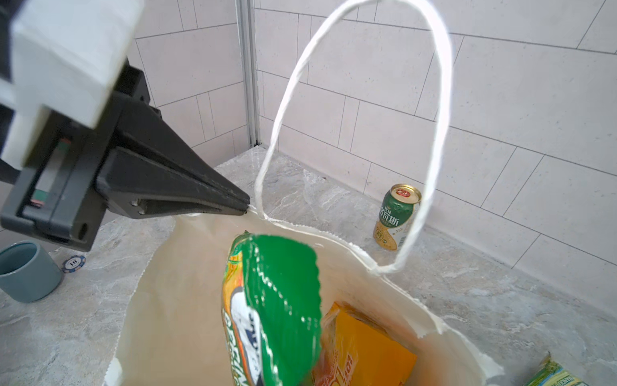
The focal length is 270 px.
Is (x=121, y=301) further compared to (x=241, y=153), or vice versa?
(x=241, y=153)

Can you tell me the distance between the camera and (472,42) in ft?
1.585

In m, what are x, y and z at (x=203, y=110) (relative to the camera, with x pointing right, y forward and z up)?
(-0.295, 0.741, 0.210)

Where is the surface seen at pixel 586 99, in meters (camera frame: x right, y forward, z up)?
(0.374, 0.431, 0.116)

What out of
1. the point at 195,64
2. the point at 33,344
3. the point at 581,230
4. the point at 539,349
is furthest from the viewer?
the point at 195,64

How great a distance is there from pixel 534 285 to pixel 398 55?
464 mm

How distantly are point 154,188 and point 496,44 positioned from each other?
0.527 m

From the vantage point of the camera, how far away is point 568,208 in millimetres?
486

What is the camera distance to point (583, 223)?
1.581 ft

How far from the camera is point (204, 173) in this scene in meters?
0.162

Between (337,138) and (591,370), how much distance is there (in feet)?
1.907

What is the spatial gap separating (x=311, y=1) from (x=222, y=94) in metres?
0.314

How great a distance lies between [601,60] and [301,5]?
1.662 feet

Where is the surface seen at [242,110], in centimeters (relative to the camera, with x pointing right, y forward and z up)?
(-21.1, 84.5, 23.5)

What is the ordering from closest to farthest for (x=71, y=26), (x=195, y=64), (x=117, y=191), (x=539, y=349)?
(x=71, y=26)
(x=117, y=191)
(x=539, y=349)
(x=195, y=64)

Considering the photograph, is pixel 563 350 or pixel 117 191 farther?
pixel 563 350

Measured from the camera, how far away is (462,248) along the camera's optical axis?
1.898ft

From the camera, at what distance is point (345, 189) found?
0.709 m

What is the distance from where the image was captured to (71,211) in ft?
0.371

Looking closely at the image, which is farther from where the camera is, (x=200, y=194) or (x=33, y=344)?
(x=33, y=344)

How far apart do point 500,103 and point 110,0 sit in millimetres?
556

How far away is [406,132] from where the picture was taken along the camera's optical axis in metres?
0.602

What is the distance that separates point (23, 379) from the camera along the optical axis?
0.315 m
